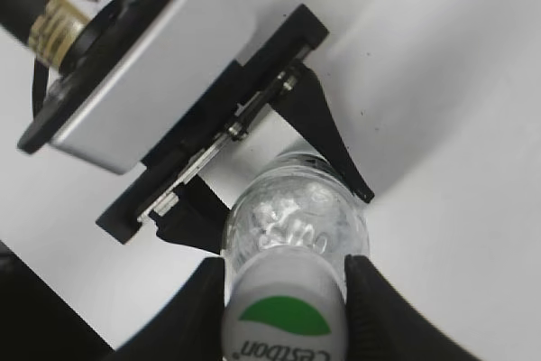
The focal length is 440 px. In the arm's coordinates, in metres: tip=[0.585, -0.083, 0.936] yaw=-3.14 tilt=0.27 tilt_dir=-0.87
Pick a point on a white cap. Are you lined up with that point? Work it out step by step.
White cap: pixel (285, 336)
Going straight down, the gripper lands at: (286, 292)
Offset right in the picture: about 0.002 m
Offset up in the picture: about -0.004 m
Picture right, in the arm's axes = (cos(yaw), sin(yaw)) = (cos(-3.14), sin(-3.14)) = (-1.000, -0.002)
Picture up, in the arm's axes = (-sin(yaw), cos(yaw)) = (0.002, -1.000)
Move = offset right * picture right + offset up * picture up = 0.002 * (-1.000, -0.002) + (-0.004) * (0.002, -1.000) = (-0.002, 0.004) m
Target = tip + move = (0.585, -0.083) + (-0.002, 0.004) = (0.583, -0.079) m
Length of the move = sqrt((-0.002)^2 + 0.004^2) = 0.004 m
Lined up (within 0.02 m)? 0.004 < 0.02, so yes
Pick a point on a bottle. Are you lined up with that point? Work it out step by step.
Bottle: pixel (295, 225)
Going straight down, the gripper lands at: (286, 292)
Offset right in the picture: about -0.003 m
Offset up in the picture: about 0.008 m
Picture right, in the arm's axes = (cos(yaw), sin(yaw)) = (cos(-3.14), sin(-3.14)) = (-1.000, -0.002)
Picture up, in the arm's axes = (-sin(yaw), cos(yaw)) = (0.002, -1.000)
Move = offset right * picture right + offset up * picture up = -0.003 * (-1.000, -0.002) + 0.008 * (0.002, -1.000) = (0.003, -0.008) m
Target = tip + move = (0.585, -0.083) + (0.003, -0.008) = (0.588, -0.091) m
Length of the move = sqrt(0.003^2 + (-0.008)^2) = 0.009 m
Lined up (within 0.02 m)? 0.009 < 0.02, so yes
